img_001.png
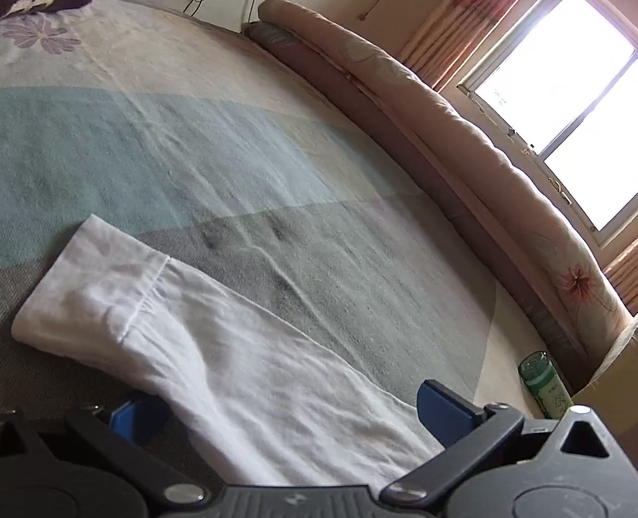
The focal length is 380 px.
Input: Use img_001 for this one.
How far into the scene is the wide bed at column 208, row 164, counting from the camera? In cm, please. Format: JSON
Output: {"value_cm": 29}
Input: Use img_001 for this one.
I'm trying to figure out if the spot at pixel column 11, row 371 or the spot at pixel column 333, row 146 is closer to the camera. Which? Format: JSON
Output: {"value": "spot at pixel column 11, row 371"}
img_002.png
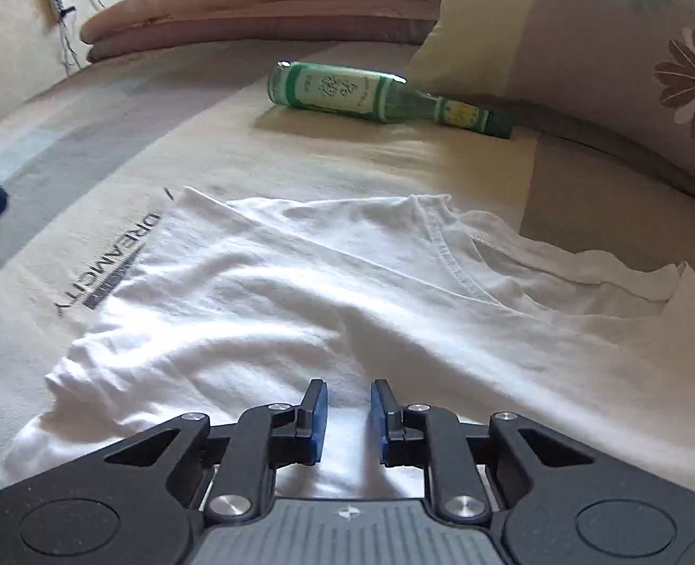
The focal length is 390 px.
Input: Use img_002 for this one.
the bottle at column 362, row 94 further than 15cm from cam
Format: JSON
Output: {"value": true}
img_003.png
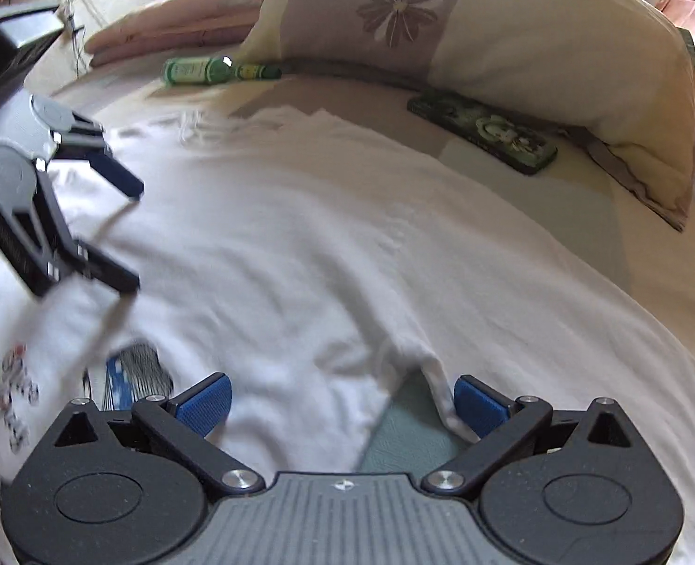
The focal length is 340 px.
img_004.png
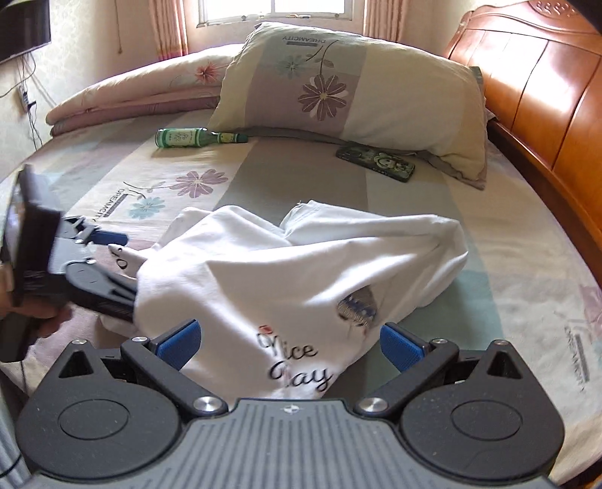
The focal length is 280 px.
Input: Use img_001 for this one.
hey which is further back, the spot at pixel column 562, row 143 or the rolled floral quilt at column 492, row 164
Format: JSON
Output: {"value": "spot at pixel column 562, row 143"}
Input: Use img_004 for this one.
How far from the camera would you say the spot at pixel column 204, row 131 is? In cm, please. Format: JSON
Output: {"value_cm": 61}
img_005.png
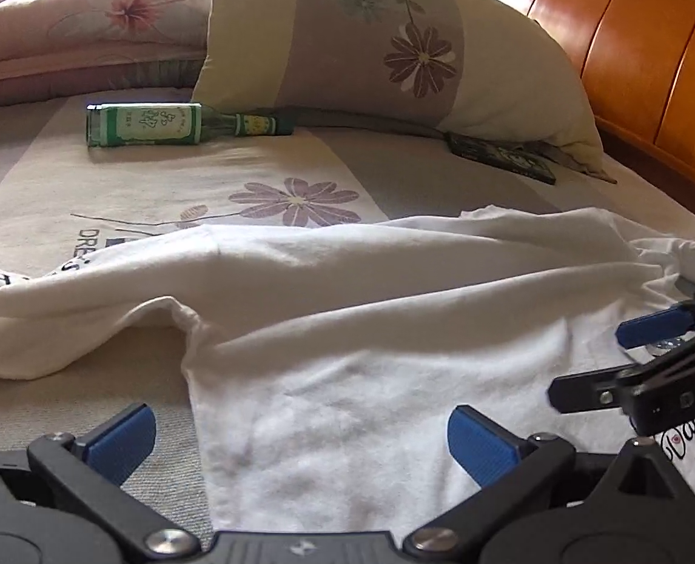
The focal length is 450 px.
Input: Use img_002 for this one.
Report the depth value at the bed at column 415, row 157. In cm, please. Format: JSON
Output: {"value_cm": 30}
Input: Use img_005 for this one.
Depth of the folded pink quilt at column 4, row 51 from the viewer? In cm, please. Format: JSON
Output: {"value_cm": 51}
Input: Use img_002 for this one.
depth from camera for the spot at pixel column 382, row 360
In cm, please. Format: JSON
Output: {"value_cm": 17}
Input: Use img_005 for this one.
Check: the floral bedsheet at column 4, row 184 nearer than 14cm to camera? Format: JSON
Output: {"value": false}
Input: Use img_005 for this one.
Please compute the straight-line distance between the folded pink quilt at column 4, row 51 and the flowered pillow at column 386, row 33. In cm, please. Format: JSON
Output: {"value_cm": 61}
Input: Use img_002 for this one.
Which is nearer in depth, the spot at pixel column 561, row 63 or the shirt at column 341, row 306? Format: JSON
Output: {"value": "shirt at column 341, row 306"}
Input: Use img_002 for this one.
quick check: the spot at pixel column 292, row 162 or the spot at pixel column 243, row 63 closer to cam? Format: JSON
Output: {"value": "spot at pixel column 292, row 162"}
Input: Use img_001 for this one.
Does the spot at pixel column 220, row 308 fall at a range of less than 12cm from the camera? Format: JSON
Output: {"value": false}
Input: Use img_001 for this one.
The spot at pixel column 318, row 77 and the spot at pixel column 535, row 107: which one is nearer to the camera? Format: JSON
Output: {"value": "spot at pixel column 318, row 77"}
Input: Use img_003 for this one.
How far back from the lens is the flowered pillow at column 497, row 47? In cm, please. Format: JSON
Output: {"value_cm": 29}
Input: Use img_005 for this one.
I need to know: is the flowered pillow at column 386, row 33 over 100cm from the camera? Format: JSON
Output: {"value": false}
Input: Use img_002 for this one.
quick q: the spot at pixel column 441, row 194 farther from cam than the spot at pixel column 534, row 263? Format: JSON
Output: {"value": true}
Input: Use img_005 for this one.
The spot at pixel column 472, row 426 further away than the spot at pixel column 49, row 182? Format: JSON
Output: {"value": false}
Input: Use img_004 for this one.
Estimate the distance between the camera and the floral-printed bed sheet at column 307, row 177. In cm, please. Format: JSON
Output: {"value_cm": 50}
